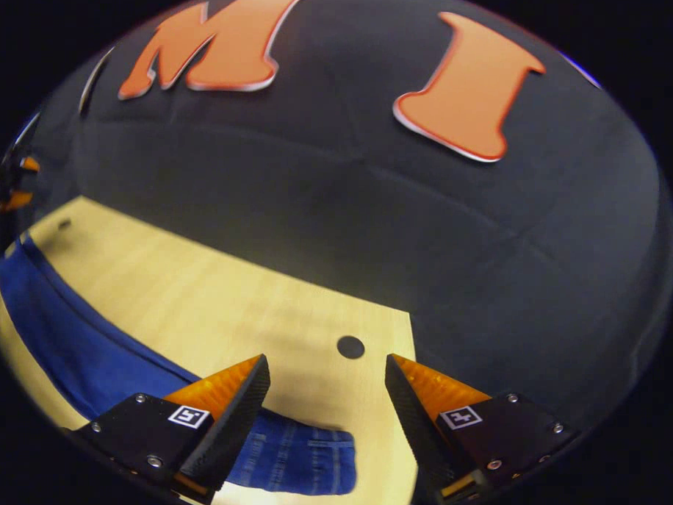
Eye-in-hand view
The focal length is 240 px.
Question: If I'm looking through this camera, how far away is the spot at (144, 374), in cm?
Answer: It's 19.8 cm away.

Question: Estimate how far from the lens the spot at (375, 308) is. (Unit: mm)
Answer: Depth: 484 mm.

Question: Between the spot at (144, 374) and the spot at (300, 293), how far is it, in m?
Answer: Approximately 0.337 m.

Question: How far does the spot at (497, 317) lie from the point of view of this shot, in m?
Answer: The depth is 0.320 m.

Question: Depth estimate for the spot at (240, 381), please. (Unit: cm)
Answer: Close to 9.8 cm.

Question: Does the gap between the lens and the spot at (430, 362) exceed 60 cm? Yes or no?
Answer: No.

